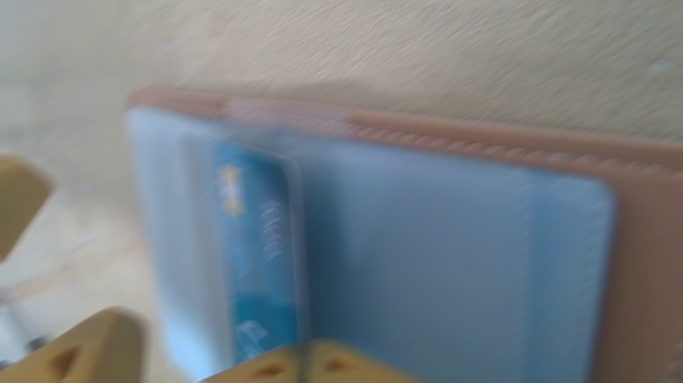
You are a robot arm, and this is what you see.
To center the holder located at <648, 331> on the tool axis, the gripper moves 4.7 cm right and 2.7 cm up.
